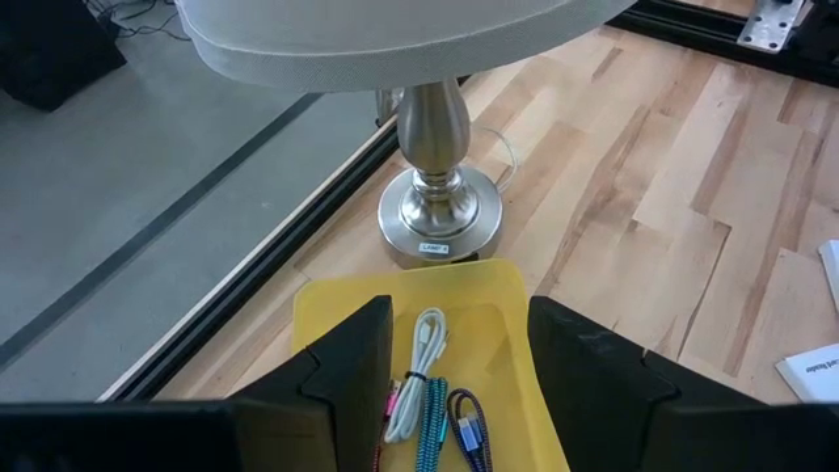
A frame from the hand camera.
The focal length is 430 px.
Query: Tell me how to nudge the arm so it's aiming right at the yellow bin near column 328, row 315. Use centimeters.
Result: Left 9.4 cm, down 13.3 cm.
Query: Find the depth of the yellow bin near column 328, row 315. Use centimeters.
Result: About 37.0 cm.
